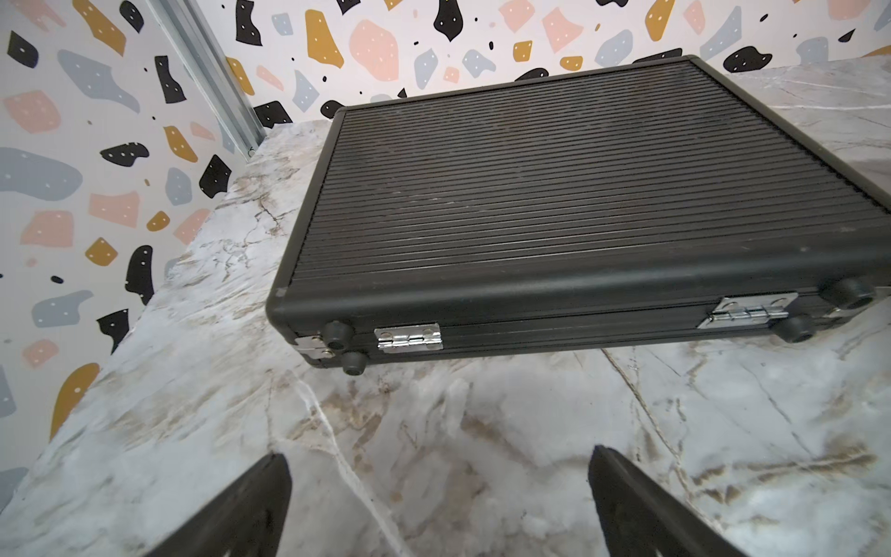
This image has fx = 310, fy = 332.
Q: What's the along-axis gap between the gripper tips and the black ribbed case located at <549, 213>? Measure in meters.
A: 0.097 meters in the pointing direction.
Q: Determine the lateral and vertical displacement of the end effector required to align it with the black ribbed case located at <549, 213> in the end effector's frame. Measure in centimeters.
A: Go 5.6 centimeters right and 4.8 centimeters up.
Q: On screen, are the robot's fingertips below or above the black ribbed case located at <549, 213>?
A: In the camera image, the robot's fingertips are below the black ribbed case located at <549, 213>.
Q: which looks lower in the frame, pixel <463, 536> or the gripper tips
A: In the frame, pixel <463, 536> appears lower than the gripper tips.
